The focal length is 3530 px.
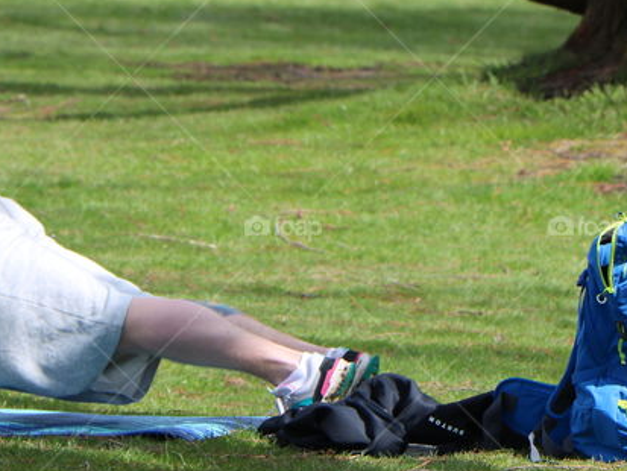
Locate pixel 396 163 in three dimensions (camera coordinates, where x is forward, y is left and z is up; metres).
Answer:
(26.64, -0.63, 0.54)

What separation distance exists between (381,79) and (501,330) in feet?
53.6

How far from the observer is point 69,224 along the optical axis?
73.1 feet

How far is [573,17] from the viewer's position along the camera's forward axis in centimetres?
5006

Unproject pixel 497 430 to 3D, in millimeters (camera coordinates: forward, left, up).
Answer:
(12587, -654, -694)

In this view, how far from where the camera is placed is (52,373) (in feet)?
40.9

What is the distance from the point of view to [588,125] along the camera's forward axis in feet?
88.3

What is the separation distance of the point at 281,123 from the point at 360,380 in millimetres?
16575

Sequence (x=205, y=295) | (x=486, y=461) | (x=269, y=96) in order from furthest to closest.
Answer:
1. (x=269, y=96)
2. (x=205, y=295)
3. (x=486, y=461)

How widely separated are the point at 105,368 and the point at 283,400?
27.9 inches

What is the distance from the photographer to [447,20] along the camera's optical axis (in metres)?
45.7

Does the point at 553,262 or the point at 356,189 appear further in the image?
the point at 356,189

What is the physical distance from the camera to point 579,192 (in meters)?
24.3

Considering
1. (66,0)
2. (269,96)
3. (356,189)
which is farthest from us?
(66,0)

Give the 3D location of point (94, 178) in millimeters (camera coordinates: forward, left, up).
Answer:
(25293, 1566, 408)

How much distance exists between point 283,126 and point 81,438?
16305 millimetres

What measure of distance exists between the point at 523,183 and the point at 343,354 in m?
12.3

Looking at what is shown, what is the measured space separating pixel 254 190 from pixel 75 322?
1257 centimetres

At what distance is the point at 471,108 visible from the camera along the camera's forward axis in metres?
28.8

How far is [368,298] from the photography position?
19084 millimetres

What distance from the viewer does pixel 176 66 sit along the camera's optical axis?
37.0m

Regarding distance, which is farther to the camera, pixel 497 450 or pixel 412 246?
pixel 412 246

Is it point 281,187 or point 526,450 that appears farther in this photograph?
point 281,187
